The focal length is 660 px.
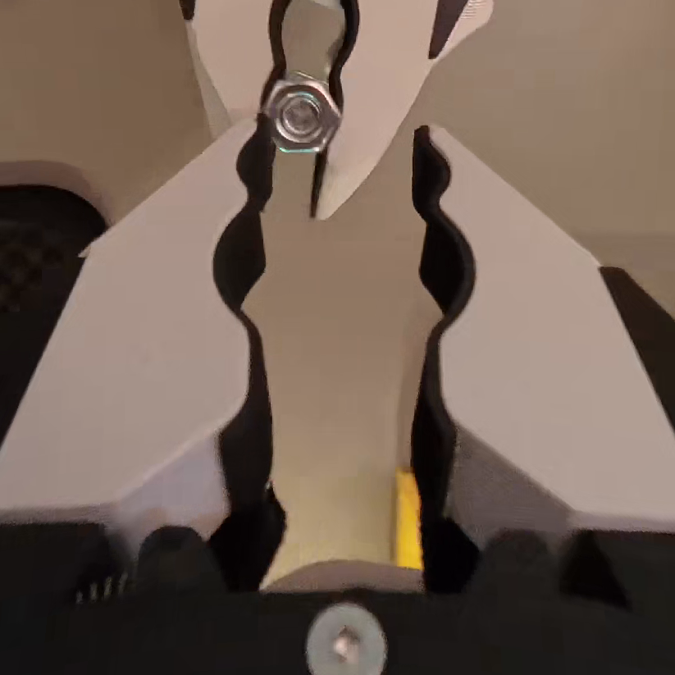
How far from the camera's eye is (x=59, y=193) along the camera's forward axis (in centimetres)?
37.5

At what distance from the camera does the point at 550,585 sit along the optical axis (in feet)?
0.208

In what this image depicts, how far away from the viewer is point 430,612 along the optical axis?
2.28 inches

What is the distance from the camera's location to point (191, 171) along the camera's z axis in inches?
4.31

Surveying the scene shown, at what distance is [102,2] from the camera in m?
0.338

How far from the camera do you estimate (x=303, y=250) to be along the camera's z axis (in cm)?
39.2
